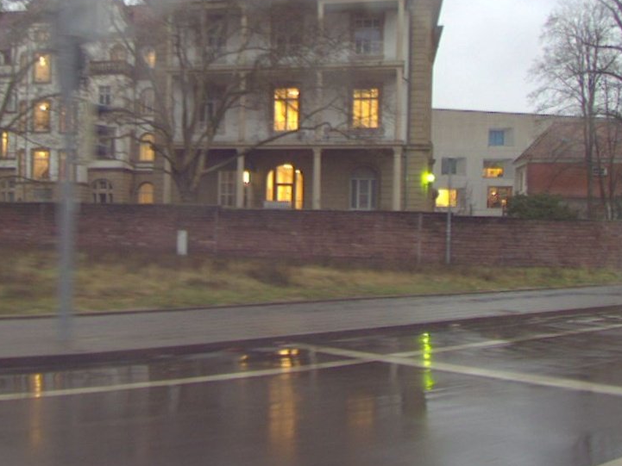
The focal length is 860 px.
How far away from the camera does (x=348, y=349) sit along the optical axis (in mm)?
12074

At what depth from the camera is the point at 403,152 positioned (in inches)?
1945

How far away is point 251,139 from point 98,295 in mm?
35090

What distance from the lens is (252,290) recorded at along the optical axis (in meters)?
17.9

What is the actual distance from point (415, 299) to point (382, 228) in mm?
20412

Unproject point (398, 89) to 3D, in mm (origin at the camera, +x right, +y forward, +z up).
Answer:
(4941, 52291, 8193)

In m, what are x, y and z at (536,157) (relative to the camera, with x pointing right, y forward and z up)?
(19.39, 80.47, 6.45)

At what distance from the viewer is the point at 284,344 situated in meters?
12.3

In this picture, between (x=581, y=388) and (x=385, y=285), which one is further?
(x=385, y=285)

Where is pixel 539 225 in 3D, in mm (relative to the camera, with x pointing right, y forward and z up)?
(9857, 40325, 329)

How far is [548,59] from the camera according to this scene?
76.3 metres

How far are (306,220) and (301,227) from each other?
1.42 feet

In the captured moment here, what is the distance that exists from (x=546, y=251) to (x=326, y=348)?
2999cm

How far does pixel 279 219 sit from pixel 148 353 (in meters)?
29.0

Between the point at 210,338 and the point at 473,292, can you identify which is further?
the point at 473,292

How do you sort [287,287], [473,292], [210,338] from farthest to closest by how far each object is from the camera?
1. [473,292]
2. [287,287]
3. [210,338]

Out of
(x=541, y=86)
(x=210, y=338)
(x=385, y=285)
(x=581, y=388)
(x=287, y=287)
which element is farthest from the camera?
(x=541, y=86)

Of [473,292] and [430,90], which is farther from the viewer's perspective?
[430,90]

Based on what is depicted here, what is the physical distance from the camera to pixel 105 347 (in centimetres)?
1049

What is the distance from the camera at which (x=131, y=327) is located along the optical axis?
12201 mm

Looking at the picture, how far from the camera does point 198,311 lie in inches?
580

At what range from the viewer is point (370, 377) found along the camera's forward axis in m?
9.83

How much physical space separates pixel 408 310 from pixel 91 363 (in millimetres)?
8097
